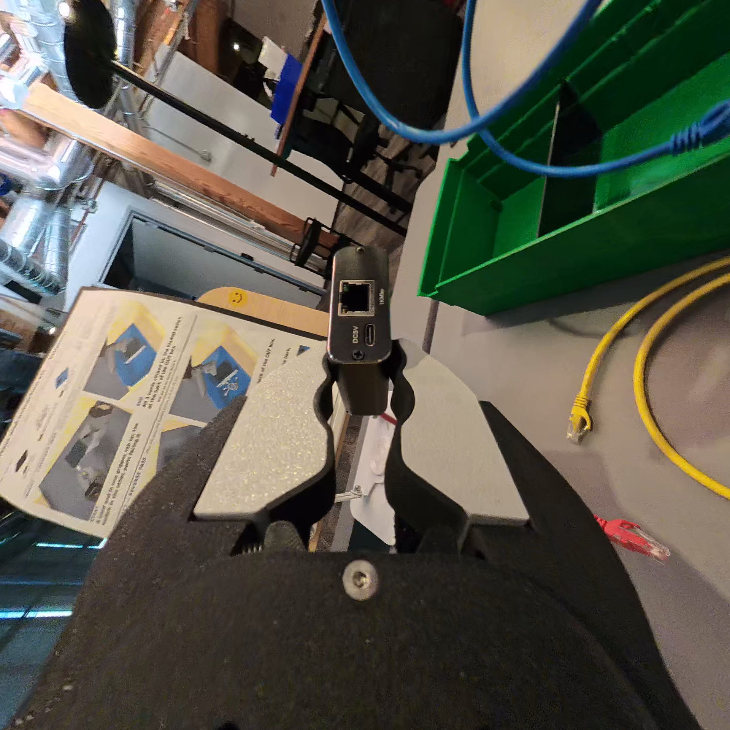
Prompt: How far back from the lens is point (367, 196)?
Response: 3919 mm.

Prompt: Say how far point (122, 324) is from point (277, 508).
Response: 455 mm.

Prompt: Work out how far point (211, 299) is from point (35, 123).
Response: 3761 mm.

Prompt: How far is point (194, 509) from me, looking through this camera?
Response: 63 mm.

